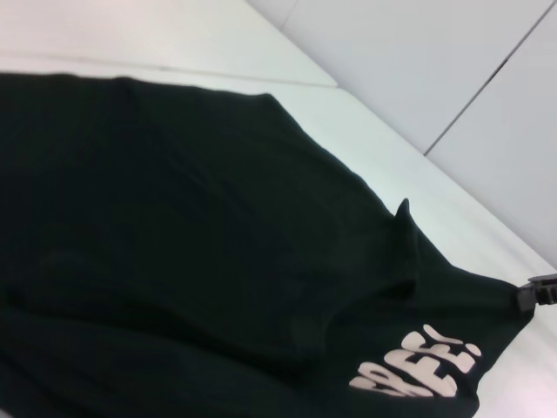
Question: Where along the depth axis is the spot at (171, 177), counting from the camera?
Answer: around 426 millimetres

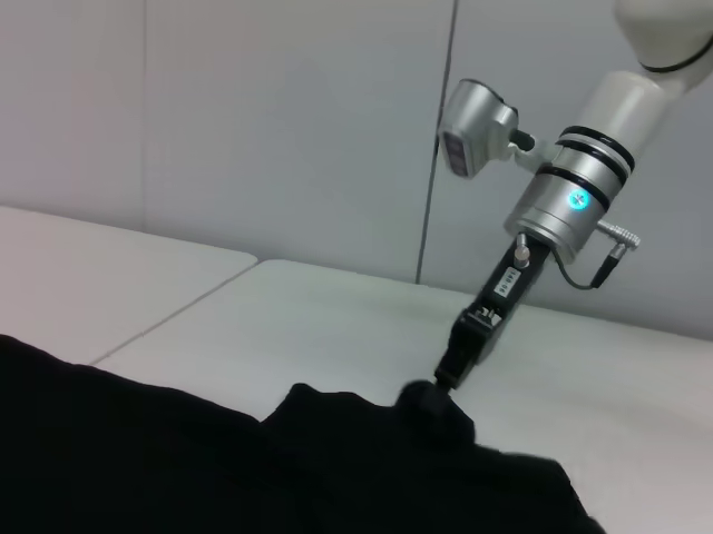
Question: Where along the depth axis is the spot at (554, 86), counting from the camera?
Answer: around 732 millimetres

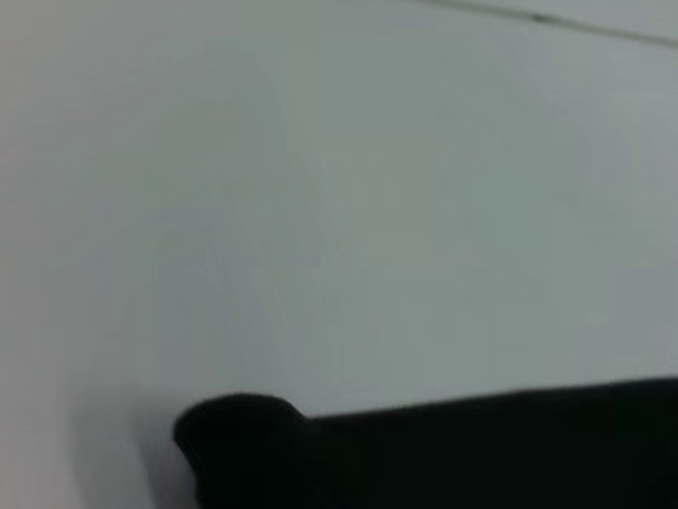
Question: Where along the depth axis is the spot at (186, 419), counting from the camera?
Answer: around 219 millimetres

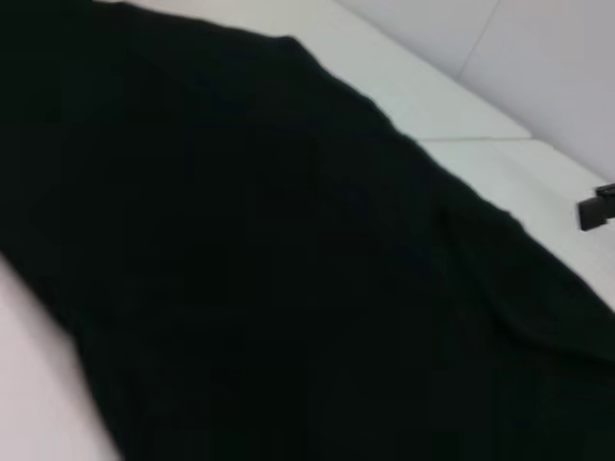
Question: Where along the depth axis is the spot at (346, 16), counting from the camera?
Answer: around 1081 millimetres

